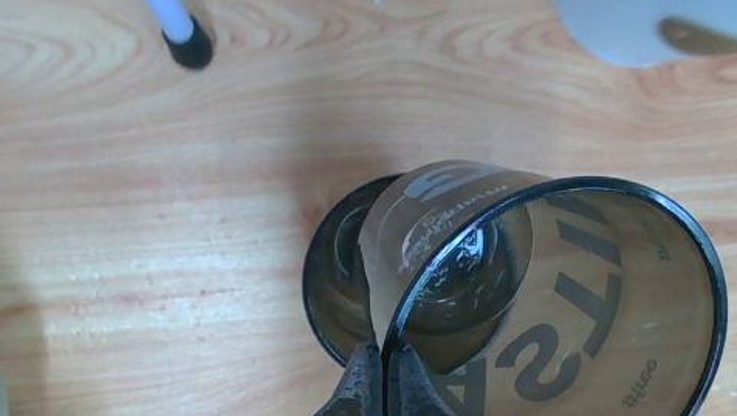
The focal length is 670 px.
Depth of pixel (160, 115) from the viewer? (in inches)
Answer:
13.4 in.
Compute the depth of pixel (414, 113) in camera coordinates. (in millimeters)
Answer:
358 mm, roughly.
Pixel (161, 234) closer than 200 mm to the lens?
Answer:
no
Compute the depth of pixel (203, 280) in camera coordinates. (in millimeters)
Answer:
Roughly 352 mm from the viewpoint.
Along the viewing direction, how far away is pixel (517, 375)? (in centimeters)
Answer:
Roughly 19.1 cm.
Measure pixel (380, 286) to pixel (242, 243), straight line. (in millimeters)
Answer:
My estimate is 197 mm.
